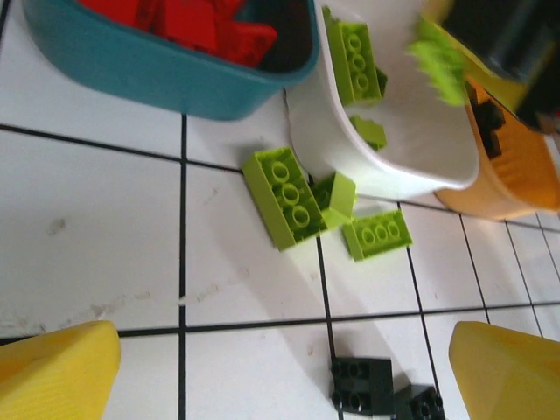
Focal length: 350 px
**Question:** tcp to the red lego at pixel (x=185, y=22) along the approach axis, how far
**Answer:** Roughly 16.8 cm.

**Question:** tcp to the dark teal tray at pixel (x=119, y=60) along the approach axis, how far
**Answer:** Roughly 11.1 cm.

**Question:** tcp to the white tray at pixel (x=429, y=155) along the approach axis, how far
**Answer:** Roughly 24.4 cm.

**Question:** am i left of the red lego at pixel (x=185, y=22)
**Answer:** No

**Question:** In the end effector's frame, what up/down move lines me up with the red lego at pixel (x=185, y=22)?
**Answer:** For the arm to point straight at the red lego at pixel (x=185, y=22), its up/down shift in the gripper's own frame is 8.3 cm up.

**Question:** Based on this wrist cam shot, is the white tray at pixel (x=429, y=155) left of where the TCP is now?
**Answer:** No

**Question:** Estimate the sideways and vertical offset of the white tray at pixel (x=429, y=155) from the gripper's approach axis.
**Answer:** Move the gripper 13.8 cm right and 2.3 cm down.

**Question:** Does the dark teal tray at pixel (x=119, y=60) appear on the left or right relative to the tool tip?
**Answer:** Left, I think.

